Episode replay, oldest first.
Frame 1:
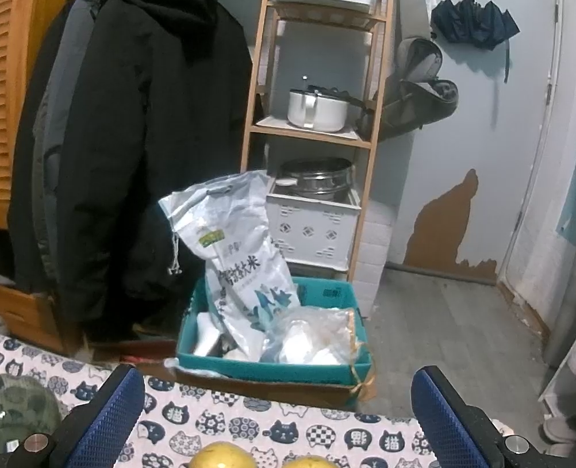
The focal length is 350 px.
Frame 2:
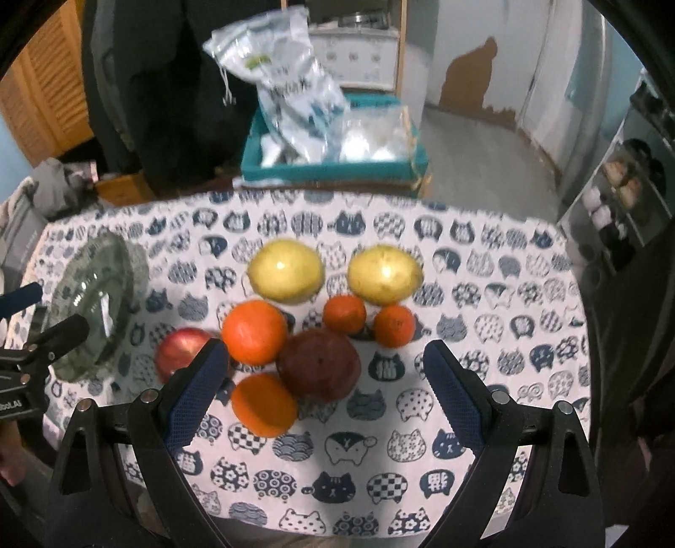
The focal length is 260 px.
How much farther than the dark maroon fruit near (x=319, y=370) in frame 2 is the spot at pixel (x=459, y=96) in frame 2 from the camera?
about 0.924 m

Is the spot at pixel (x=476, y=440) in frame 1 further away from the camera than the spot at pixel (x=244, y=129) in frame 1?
no

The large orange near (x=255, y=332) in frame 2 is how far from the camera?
about 0.227 m

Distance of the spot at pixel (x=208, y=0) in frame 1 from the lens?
about 0.673 m

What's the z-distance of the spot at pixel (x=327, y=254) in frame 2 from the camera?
about 0.324 m

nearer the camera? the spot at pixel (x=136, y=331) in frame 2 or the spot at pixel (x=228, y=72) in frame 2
the spot at pixel (x=136, y=331) in frame 2

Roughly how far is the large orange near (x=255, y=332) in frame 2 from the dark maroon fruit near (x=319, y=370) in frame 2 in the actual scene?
about 0.067 m

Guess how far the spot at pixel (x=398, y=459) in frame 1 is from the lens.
about 0.402 m

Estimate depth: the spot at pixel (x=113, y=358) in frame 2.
about 0.257 m

